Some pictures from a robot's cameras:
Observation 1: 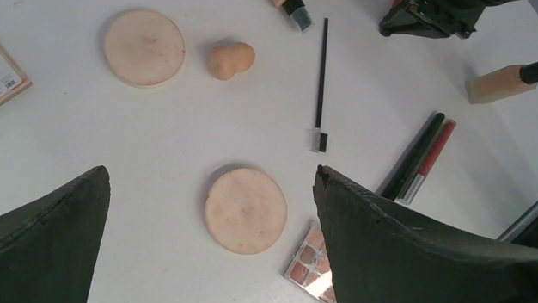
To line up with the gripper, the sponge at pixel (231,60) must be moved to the left in this image.
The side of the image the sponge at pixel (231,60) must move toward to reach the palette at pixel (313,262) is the right.
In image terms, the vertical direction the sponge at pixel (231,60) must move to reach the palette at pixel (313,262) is down.
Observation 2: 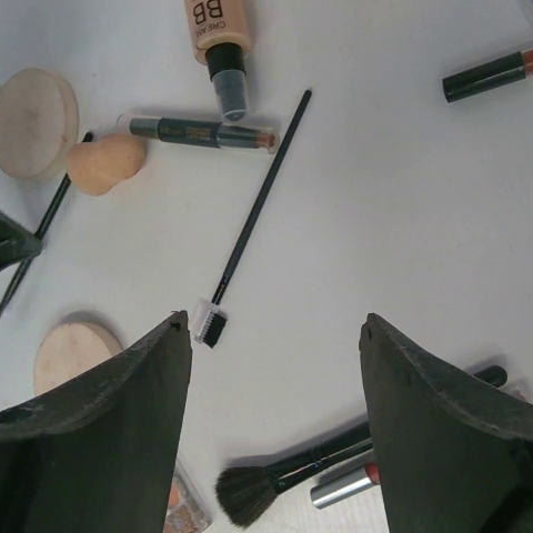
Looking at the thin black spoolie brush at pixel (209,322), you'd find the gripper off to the right in this shot.
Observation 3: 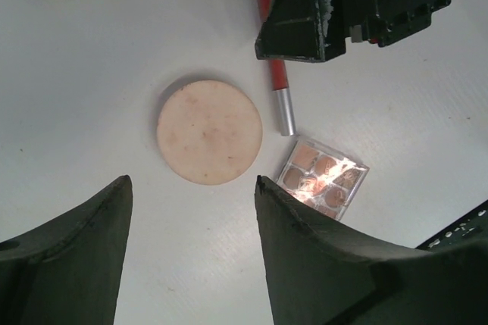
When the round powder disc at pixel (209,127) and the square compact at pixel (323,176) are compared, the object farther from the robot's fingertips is the square compact.
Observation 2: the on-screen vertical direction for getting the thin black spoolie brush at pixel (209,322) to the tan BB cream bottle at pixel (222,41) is up
